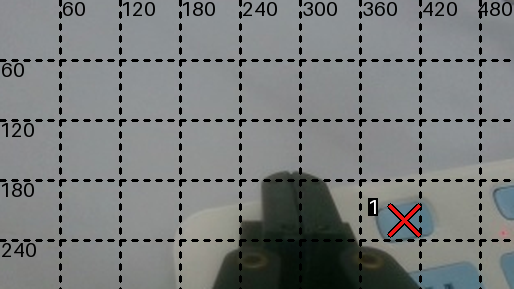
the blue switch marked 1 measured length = 2 centimeters.
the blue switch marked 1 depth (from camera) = 12 centimeters.
